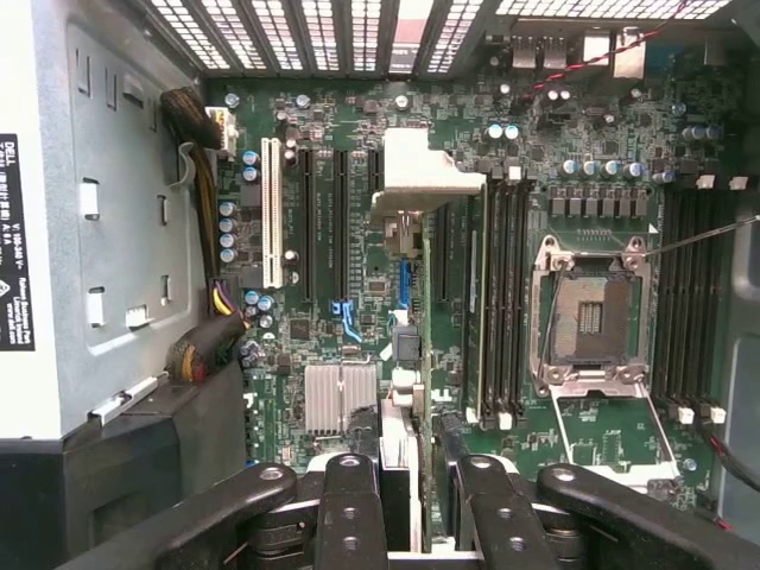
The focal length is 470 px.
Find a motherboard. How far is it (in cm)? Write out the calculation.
Location: (507, 303)
Endpoints: (220, 280), (724, 280)
Apparent size = 724 − 220 = 504 px
Physical size ≈ 31.1 cm
Distance from the camera = focal length × physical size ÷ apparent size = 470 × 31.1 ÷ 504 = 29.0 cm
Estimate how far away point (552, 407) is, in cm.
29.9
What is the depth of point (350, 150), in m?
0.279
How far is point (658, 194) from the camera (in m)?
0.288
